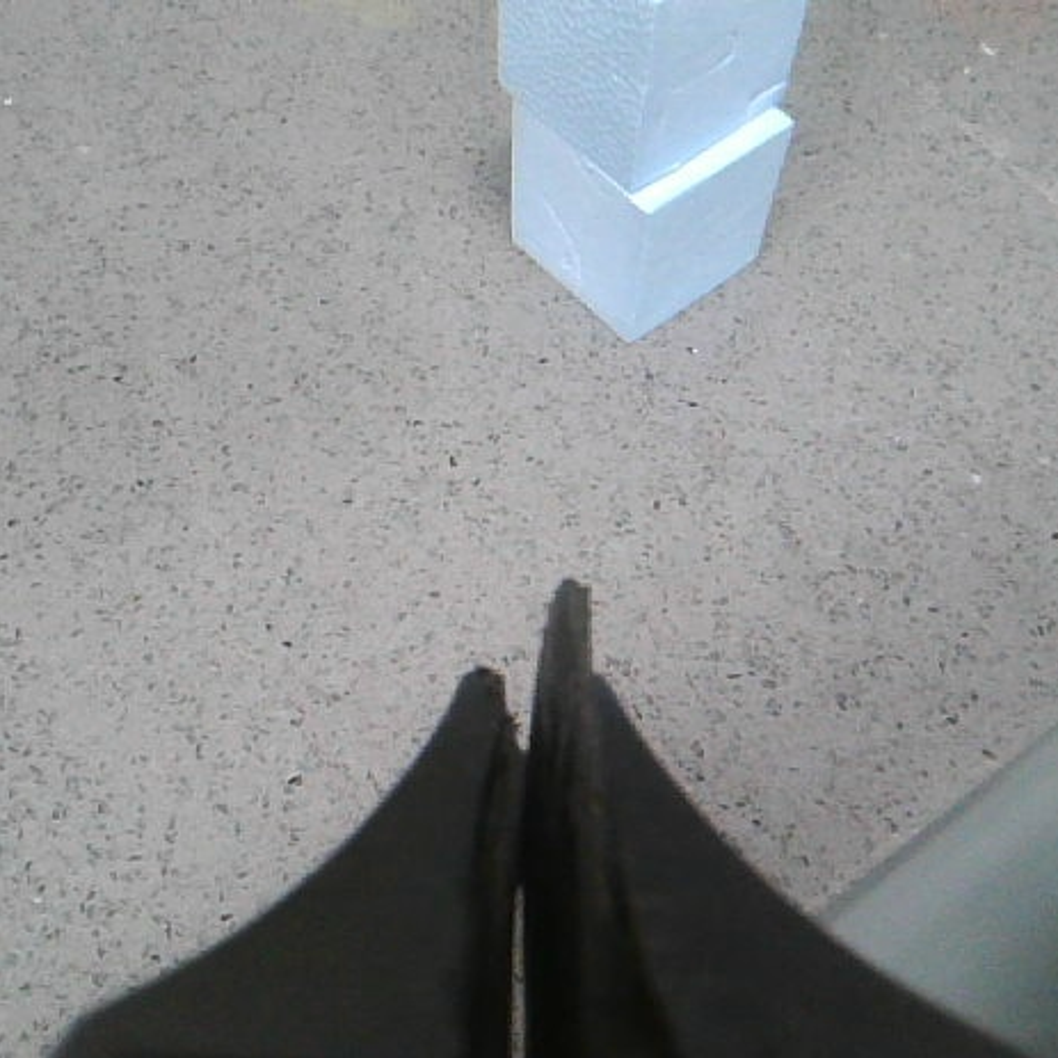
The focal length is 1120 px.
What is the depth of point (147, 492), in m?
0.33
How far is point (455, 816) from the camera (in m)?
0.09
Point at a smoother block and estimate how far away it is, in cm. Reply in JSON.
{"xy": [638, 252], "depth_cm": 32.5}
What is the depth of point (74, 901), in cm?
26.8
